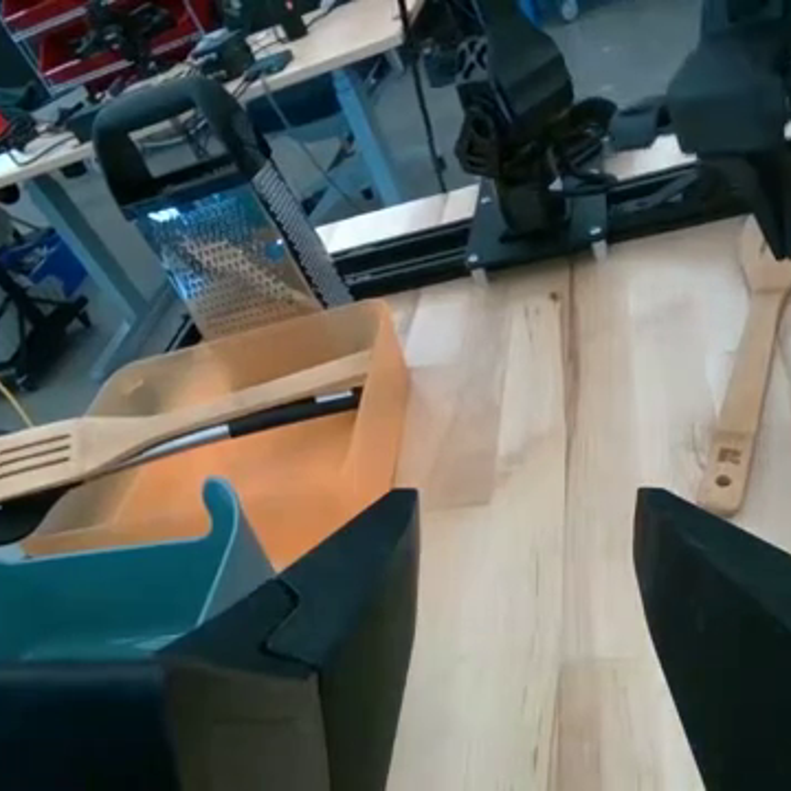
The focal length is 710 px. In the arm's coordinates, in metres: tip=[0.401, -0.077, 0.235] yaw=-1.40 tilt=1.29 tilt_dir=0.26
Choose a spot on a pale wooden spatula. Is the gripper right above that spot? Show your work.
Pale wooden spatula: at (750, 376)
Going straight down, the gripper lands: below the image
Error right in the image ≈ 0.110 m
Error up in the image ≈ 0.292 m
Image right, in the arm's axes = (cos(yaw), sin(yaw)) = (cos(-1.40), sin(-1.40)) = (0.170, -0.985)
Image up, in the arm's axes = (-sin(yaw), cos(yaw)) = (0.985, 0.170)
Move = error right × image right + error up × image up = 0.110 × (0.170, -0.985) + 0.292 × (0.985, 0.170) = (0.306, -0.059) m
Target = tip + move = (0.401, -0.077) + (0.306, -0.059) = (0.707, -0.136) m
Length of the move = √(0.306² + (-0.059)²) = 0.312 m
Lined up (within 0.02 m)? 0.312 ≥ 0.02, so no
